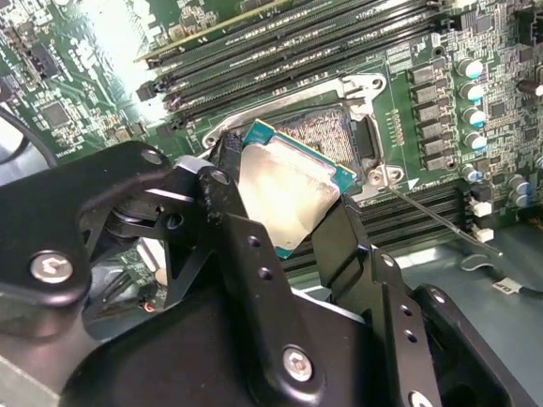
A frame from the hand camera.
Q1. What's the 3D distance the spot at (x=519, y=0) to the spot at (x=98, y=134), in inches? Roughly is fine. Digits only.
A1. 9

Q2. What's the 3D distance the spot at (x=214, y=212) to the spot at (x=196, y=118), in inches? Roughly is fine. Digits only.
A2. 5

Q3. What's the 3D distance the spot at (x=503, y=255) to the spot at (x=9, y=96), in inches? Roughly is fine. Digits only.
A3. 12

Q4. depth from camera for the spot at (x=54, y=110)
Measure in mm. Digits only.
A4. 198

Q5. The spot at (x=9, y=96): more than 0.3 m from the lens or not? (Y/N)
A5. N.

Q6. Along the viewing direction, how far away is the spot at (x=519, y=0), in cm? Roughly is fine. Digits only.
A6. 18

